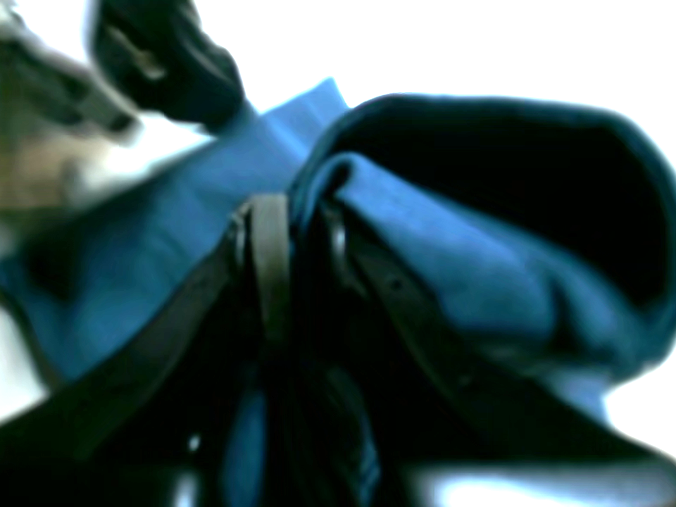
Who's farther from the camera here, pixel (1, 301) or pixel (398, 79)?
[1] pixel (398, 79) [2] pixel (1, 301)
[1]

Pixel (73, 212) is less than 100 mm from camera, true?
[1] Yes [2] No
[2]

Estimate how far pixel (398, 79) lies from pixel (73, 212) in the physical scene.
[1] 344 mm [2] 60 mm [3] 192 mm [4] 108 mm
[3]

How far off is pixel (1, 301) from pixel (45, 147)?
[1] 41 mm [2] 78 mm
[2]

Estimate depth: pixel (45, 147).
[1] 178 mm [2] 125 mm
[1]

